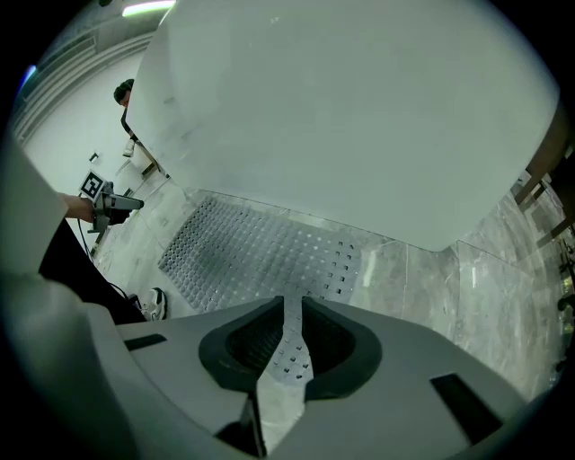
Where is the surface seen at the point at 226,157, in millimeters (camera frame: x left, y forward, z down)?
(188, 348, -216)

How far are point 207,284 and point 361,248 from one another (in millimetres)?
439

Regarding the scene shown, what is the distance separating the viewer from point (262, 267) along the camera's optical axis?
0.343m

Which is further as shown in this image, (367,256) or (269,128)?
(367,256)

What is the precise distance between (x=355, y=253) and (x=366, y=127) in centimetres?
26.3

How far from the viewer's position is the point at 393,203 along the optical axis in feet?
0.746

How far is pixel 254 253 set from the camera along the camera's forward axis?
0.369m

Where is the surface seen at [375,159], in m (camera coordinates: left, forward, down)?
(-0.137, 0.182, -0.116)

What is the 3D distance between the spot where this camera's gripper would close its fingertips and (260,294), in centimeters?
23.4

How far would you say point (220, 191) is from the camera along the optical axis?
56.1cm

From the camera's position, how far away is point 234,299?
0.311 m

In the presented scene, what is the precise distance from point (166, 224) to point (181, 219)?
13.7cm

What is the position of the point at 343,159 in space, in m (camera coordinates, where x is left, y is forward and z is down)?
(-0.093, 0.213, -0.126)

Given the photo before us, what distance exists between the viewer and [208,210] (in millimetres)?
524

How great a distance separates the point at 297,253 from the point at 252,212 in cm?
22.5

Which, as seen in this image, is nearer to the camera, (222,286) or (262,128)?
(262,128)

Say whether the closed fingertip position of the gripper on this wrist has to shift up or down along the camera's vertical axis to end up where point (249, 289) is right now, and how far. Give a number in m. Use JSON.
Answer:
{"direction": "down", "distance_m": 0.095}

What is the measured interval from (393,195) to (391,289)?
202mm

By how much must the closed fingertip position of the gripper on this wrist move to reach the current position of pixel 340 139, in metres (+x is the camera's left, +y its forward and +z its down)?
(-0.086, 0.079, -0.199)

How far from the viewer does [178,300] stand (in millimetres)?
336

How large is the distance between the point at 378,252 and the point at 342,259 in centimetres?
9.3

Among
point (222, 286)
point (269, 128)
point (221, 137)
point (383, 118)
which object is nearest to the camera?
point (383, 118)

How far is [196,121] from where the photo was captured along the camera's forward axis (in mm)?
257

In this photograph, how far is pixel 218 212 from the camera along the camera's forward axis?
0.502m

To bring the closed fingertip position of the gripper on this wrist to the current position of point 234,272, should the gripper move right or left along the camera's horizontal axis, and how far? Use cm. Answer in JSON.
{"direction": "left", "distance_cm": 14.7}

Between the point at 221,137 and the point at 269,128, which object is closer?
the point at 269,128

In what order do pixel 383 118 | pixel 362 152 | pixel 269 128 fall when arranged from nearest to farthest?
pixel 383 118 → pixel 362 152 → pixel 269 128
